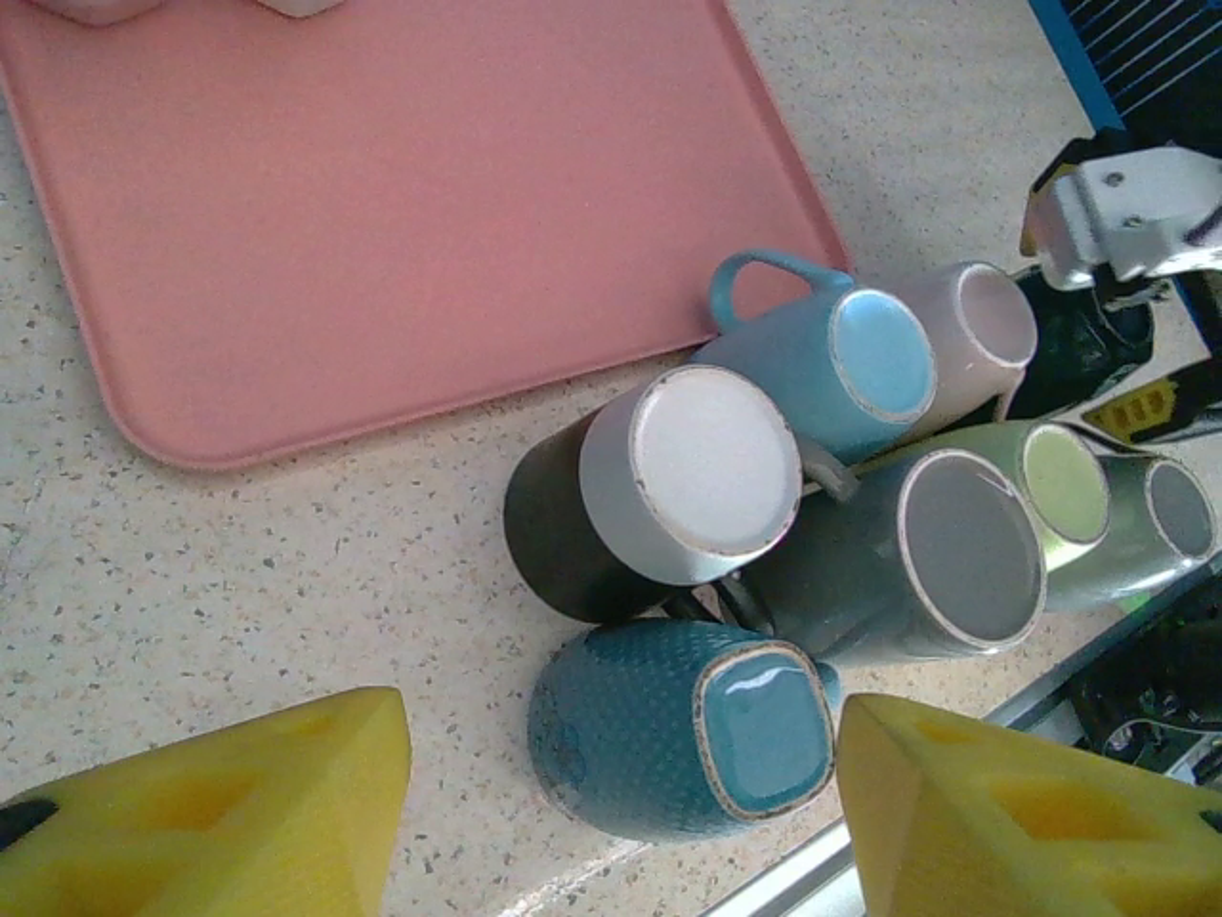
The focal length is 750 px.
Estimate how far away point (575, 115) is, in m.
0.39
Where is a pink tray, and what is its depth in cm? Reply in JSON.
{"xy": [371, 214], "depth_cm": 32.8}
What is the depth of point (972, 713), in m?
0.39
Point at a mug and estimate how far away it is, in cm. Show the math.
Pixel: (676, 730)
Edge pixels: (680, 621), (680, 839)
Size in the image = 839 - 621 = 218 px
Real size ~ 6.8 cm
Distance from the camera = focal length * real size / size in the image = 750 * 6.8 / 218 = 23.4 cm
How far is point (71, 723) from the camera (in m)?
0.23
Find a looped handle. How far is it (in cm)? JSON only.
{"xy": [825, 277], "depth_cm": 30.8}
